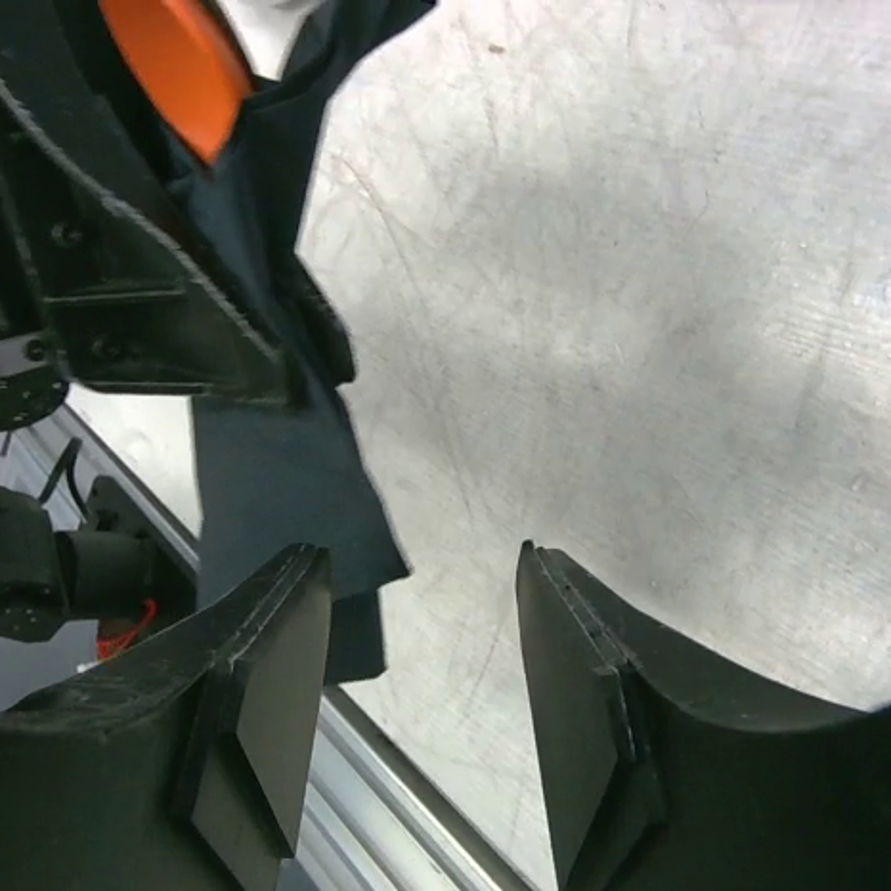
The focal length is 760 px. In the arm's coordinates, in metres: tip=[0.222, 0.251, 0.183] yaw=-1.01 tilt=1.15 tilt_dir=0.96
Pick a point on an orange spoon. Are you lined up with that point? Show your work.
Orange spoon: pixel (184, 56)
Going straight down, the gripper lands at: (736, 553)
Gap right in the image ≈ -0.010 m
Gap up in the image ≈ 0.086 m
Image right, in the arm's axes = (cos(yaw), sin(yaw)) = (cos(-1.01), sin(-1.01)) = (0.532, -0.847)
Image up, in the arm's axes = (-sin(yaw), cos(yaw)) = (0.847, 0.532)
Move = gap right * image right + gap up * image up = -0.010 * (0.532, -0.847) + 0.086 * (0.847, 0.532) = (0.068, 0.054) m
Target = tip + move = (0.222, 0.251) + (0.068, 0.054) = (0.290, 0.305) m
Distance to move = sqrt(0.068^2 + 0.054^2) = 0.087 m
Lined up (within 0.02 m)? 0.087 >= 0.02, so no
